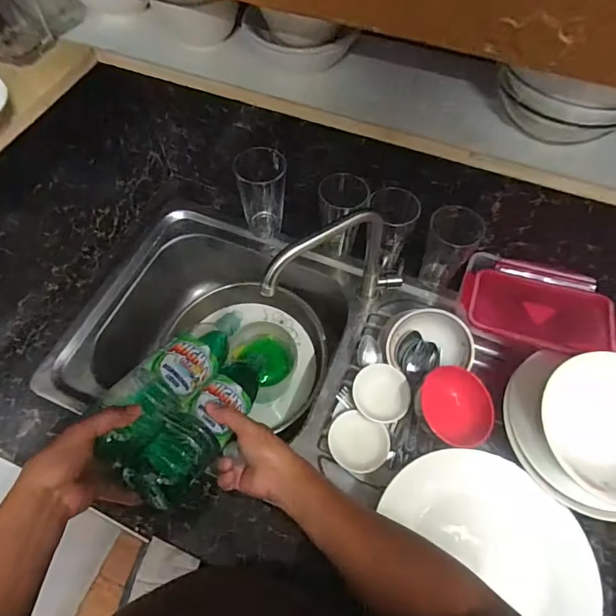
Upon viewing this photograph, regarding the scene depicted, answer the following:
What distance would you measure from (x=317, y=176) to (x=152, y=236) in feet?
1.081

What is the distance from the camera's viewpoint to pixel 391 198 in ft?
2.258

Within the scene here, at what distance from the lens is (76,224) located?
71.0 centimetres

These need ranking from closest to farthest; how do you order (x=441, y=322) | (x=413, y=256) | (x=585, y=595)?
(x=585, y=595) → (x=441, y=322) → (x=413, y=256)

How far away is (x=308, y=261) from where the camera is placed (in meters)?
0.802

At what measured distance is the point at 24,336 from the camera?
2.239ft

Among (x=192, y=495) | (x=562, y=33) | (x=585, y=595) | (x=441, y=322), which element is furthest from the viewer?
(x=441, y=322)

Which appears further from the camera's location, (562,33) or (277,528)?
(277,528)

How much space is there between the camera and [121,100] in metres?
0.691

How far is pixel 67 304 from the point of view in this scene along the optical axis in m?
0.743

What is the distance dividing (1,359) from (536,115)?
770 millimetres

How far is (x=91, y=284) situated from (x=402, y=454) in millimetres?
600

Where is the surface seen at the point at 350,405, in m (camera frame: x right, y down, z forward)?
(0.062, 0.144, 0.638)

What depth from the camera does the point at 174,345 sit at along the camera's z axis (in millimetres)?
566

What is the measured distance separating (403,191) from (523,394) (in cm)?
34.4

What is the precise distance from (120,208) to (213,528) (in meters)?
0.567

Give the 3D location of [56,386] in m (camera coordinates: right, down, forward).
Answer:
(-0.403, 0.126, 0.695)

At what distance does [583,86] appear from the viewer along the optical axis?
37.4cm

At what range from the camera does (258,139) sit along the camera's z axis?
0.729 meters

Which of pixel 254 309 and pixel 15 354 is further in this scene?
pixel 254 309

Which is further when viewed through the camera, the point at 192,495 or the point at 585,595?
the point at 192,495

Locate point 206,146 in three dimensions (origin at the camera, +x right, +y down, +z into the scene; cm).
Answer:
(-18.8, -29.9, 80.1)

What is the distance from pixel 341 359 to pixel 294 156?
34.3 centimetres
